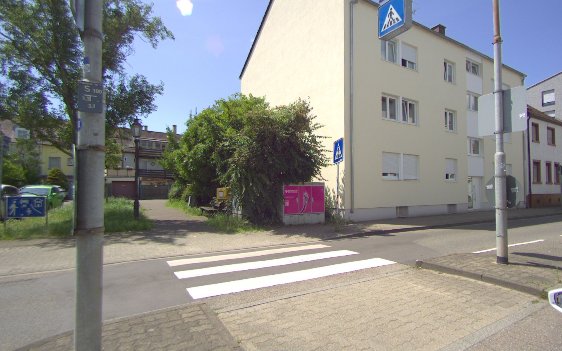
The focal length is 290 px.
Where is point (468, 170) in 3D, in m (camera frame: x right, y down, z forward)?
(11.58, -0.46, 17.97)

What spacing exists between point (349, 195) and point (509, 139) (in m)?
16.5

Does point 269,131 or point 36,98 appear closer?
point 269,131

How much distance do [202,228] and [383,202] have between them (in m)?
8.49

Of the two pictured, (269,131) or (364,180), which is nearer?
(269,131)

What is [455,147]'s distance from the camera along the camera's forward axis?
56.3 ft

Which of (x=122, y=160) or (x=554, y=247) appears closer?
(x=554, y=247)

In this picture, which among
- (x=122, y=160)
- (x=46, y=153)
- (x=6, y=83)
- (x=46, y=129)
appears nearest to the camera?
(x=6, y=83)

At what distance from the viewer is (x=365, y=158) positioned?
13.2 meters

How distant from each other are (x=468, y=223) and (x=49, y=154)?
141ft

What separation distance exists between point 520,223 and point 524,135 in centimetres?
1412

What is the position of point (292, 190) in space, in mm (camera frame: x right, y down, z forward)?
(354, 481, 11147)

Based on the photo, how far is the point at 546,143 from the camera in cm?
2444

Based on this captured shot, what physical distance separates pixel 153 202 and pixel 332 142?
1553 centimetres

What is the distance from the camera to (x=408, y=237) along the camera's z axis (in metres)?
8.53

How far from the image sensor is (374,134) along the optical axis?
13.5 metres

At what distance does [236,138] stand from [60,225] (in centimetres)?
629

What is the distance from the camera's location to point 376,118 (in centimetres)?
1358

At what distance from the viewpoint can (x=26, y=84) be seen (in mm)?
10383

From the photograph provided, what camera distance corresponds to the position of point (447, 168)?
55.3ft

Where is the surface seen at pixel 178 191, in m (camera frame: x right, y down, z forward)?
(-8.09, 1.02, 22.35)

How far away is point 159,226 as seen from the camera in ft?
33.9

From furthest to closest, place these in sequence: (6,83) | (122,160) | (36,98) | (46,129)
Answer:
(122,160) → (36,98) → (46,129) → (6,83)
